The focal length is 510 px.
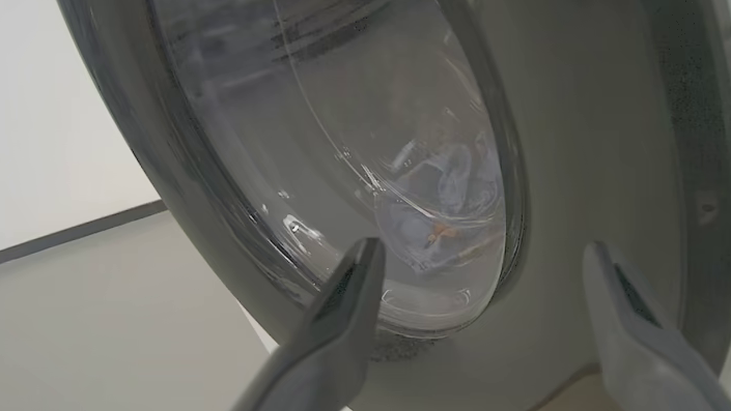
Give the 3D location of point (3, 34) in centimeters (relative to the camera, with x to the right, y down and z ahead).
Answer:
(-80.7, -38.9, 126.5)

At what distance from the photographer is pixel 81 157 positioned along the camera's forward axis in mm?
1418

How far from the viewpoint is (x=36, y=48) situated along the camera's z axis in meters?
1.284

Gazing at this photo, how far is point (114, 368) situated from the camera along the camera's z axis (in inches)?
38.70

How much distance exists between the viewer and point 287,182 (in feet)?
1.329

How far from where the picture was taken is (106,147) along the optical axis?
55.51 inches

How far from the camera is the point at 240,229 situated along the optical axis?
1.357 ft

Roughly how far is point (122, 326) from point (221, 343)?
27.4 cm

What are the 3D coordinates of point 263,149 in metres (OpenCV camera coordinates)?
(-0.074, -0.043, 0.403)

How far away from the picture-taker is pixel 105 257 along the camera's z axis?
1.396 meters

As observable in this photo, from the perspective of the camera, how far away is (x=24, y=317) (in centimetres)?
125.4

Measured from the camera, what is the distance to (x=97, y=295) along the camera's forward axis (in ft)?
4.023

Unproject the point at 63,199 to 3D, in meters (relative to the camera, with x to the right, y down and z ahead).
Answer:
(-0.763, -0.021, 1.462)
